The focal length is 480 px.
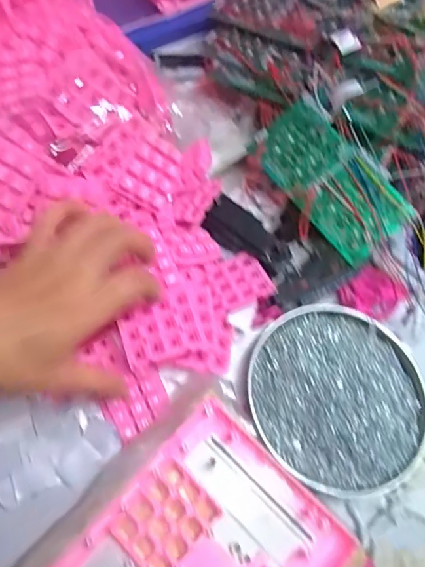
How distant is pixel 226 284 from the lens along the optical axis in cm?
40.1

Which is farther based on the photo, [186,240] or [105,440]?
[186,240]

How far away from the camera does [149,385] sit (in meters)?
0.37

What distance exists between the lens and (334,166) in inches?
16.24

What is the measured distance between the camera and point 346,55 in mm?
419

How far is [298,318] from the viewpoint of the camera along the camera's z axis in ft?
1.32

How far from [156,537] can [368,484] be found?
152 millimetres

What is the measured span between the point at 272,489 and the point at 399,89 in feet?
1.09

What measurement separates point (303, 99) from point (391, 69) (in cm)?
7.6

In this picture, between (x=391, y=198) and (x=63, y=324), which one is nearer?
(x=63, y=324)

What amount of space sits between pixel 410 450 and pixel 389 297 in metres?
0.12

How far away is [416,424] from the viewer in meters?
0.38

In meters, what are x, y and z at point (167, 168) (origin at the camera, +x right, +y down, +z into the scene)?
(-0.037, -0.095, 0.387)

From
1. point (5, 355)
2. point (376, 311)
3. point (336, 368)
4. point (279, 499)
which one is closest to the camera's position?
point (5, 355)

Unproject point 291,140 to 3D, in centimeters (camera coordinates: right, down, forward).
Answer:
(7.1, -12.9, 42.4)

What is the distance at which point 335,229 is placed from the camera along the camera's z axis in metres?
0.41

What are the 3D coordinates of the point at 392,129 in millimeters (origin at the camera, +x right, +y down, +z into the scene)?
(153, -132, 405)

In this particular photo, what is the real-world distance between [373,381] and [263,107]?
0.872 ft

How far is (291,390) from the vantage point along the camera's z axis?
1.239ft

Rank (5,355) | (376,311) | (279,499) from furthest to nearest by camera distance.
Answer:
1. (376,311)
2. (279,499)
3. (5,355)

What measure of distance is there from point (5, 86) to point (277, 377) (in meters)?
0.31

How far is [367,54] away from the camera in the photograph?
413 millimetres
